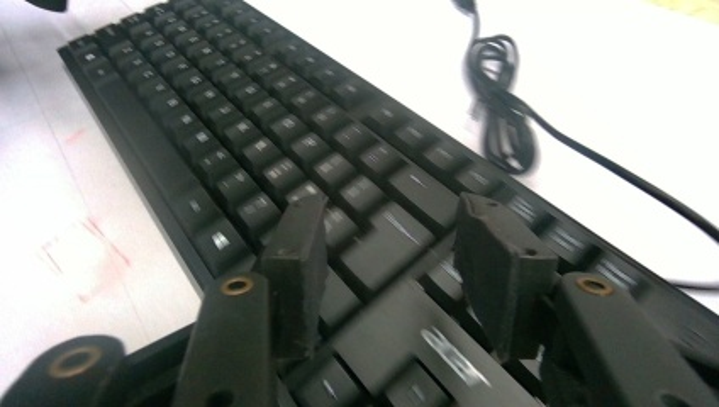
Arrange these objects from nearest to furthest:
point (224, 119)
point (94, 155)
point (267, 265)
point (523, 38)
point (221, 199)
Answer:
1. point (267, 265)
2. point (221, 199)
3. point (224, 119)
4. point (94, 155)
5. point (523, 38)

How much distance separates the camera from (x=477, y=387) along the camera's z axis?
0.376ft

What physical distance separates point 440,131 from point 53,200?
0.20m

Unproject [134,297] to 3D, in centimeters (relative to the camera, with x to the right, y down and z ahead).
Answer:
(-9.6, 4.1, 15.7)

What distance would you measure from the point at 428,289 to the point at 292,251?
0.07m

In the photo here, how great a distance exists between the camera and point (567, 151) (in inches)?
7.56

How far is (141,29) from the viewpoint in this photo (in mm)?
256

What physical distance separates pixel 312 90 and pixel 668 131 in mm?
195

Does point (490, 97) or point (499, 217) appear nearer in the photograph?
point (499, 217)

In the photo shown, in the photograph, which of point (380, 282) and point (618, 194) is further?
point (618, 194)

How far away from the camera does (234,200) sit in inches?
6.30

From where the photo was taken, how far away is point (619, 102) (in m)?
0.21

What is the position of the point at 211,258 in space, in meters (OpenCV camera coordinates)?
(-0.058, 0.022, 0.145)

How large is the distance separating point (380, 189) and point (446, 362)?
0.07 m

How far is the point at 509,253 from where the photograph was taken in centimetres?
7.3

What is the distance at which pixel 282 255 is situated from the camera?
74 mm

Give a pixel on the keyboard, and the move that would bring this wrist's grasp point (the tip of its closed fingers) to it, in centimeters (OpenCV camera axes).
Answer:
(255,144), offset (-5.9, -3.5, 6.6)

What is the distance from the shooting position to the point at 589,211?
170 millimetres
